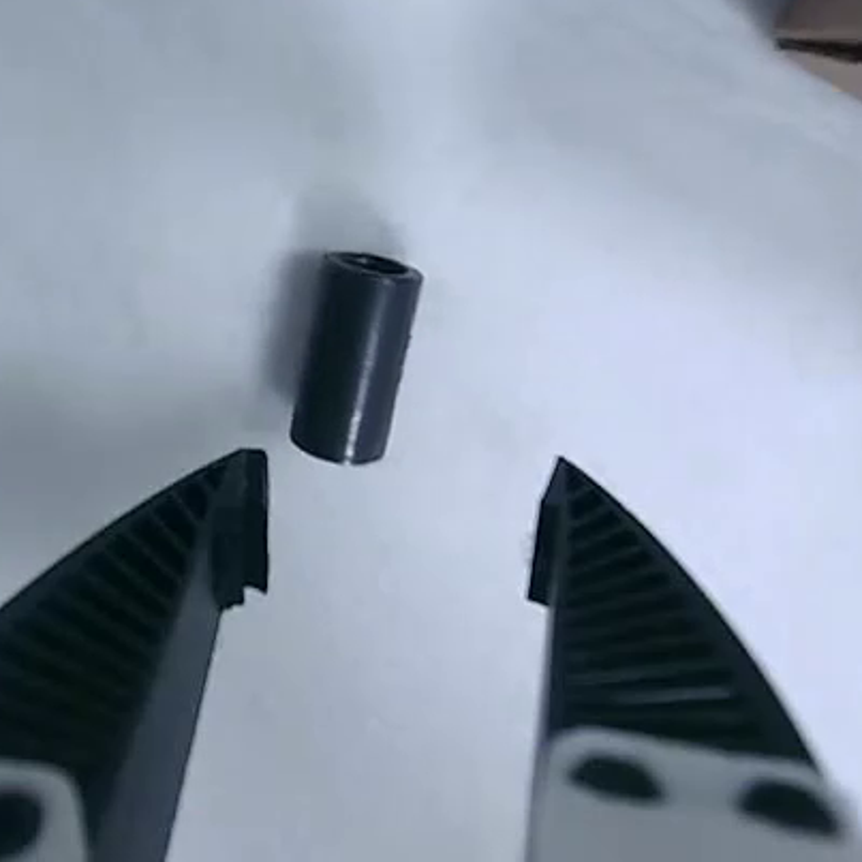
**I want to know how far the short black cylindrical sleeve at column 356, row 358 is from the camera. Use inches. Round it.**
Approx. 6 in

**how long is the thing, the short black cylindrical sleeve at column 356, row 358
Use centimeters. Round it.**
Approx. 4 cm

